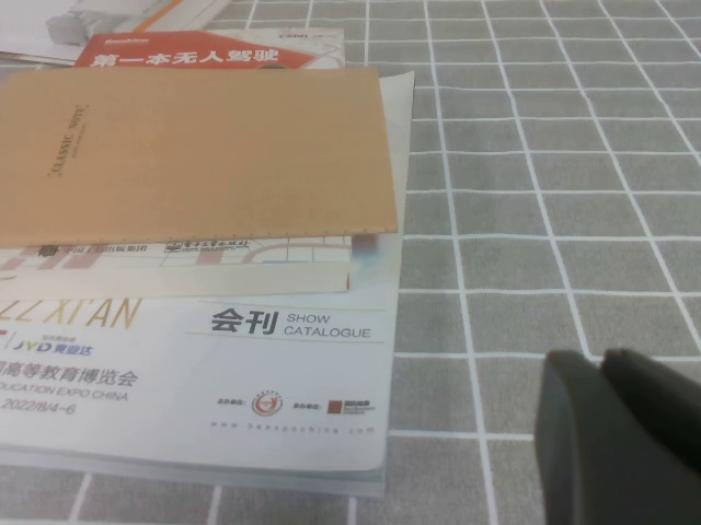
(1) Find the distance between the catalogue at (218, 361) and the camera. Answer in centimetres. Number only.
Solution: 27.1
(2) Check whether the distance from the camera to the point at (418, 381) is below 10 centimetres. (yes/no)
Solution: No
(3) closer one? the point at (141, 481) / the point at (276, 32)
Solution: point at (141, 481)
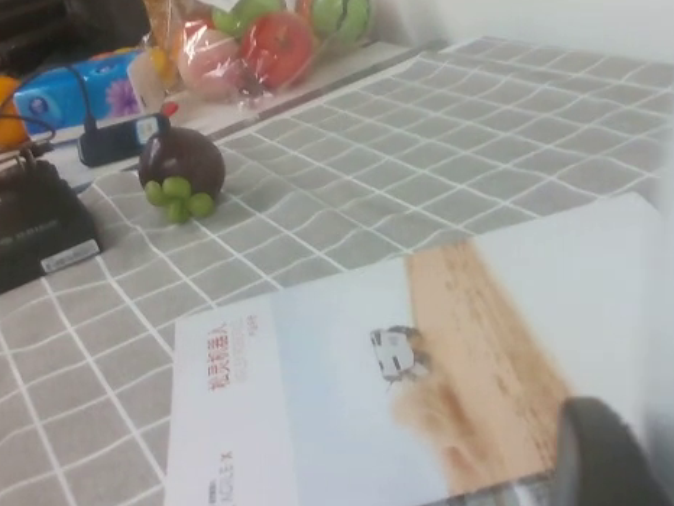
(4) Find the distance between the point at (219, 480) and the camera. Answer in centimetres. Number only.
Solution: 38.0
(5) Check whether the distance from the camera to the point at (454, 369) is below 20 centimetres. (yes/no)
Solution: No
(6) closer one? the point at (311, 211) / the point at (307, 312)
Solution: point at (307, 312)
